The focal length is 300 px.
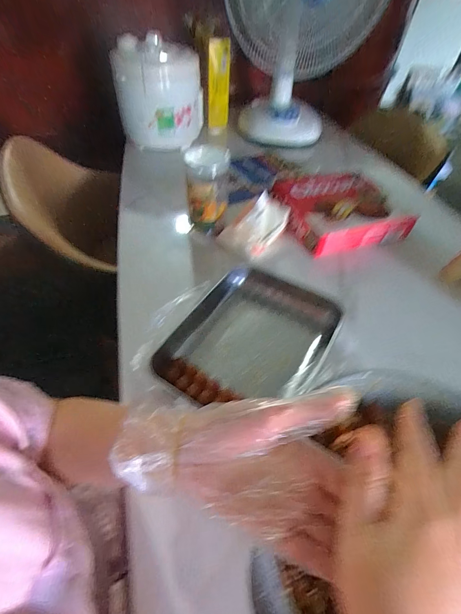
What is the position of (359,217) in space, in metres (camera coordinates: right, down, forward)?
(0.266, -0.185, 0.620)

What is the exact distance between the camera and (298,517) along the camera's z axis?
0.203 m

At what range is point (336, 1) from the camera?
723mm

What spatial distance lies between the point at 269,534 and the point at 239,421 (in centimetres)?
7.5

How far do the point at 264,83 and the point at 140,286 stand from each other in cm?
83.8

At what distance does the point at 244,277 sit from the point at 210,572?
38.6cm

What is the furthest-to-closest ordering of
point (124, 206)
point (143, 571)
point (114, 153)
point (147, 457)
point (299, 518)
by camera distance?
point (114, 153), point (124, 206), point (143, 571), point (147, 457), point (299, 518)

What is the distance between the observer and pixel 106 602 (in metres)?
0.377

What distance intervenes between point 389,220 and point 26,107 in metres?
1.047

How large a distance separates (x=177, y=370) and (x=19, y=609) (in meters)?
0.245

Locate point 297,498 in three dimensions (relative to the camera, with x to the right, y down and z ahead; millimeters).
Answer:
(45, 129, 203)

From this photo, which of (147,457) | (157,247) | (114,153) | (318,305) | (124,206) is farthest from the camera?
(114,153)

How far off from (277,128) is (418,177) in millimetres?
472

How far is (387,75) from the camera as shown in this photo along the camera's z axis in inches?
55.55

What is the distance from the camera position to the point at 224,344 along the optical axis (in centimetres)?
46.2

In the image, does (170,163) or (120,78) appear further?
(170,163)

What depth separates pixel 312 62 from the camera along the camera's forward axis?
85.2 centimetres

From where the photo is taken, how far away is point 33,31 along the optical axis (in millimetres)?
670

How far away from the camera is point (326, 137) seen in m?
0.985

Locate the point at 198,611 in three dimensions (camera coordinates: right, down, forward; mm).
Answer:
(-30, 279, 276)

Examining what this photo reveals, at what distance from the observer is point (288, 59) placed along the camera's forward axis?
2.845ft

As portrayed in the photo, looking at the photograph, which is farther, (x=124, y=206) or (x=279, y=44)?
(x=279, y=44)

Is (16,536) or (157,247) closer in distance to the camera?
(16,536)
